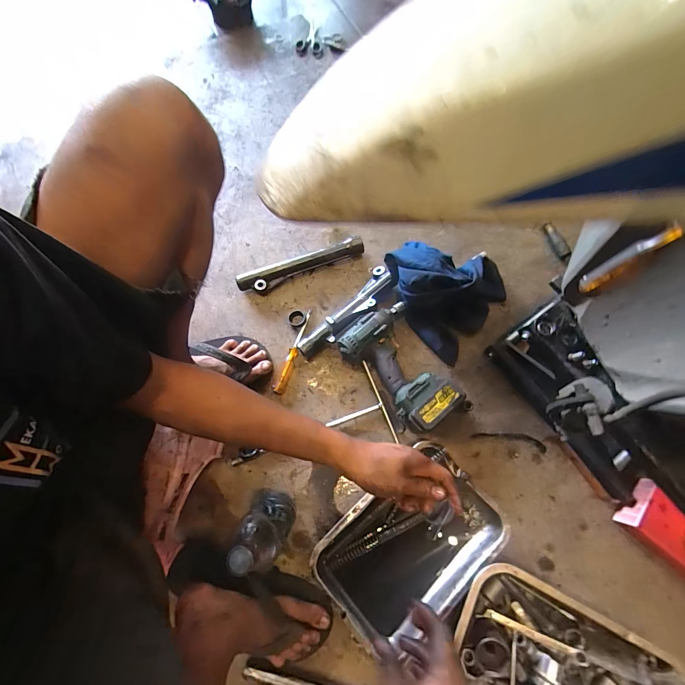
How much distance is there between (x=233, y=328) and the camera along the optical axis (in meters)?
0.702

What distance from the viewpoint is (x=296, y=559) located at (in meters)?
0.581

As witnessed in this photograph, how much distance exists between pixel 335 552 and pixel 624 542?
54.8cm

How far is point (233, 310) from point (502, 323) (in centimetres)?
59.2

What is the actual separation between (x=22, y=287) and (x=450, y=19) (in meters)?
0.289

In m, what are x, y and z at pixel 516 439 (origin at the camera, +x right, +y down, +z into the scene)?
(0.350, 0.194, 0.645)

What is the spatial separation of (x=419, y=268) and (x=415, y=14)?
0.492 m

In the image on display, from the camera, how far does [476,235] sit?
79.7cm

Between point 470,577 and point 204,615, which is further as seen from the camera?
point 470,577

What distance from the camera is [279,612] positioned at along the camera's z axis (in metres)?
0.502

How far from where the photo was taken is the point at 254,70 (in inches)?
36.59

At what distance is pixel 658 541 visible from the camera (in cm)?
55.8

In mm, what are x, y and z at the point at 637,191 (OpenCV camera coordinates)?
(102, -52, 111)

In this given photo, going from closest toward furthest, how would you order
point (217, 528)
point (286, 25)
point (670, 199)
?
point (670, 199) < point (217, 528) < point (286, 25)

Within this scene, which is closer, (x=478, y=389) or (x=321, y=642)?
(x=321, y=642)

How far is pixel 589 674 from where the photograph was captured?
520 mm

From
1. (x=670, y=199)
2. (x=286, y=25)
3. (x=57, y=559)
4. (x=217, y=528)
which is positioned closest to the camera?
(x=670, y=199)

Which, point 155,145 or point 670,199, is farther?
point 155,145

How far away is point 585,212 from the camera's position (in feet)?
0.394

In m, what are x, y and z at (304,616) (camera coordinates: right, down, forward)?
(-0.061, 0.436, 0.513)

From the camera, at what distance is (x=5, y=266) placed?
19.7 centimetres

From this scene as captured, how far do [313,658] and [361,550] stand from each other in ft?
0.584

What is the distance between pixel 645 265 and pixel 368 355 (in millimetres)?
444
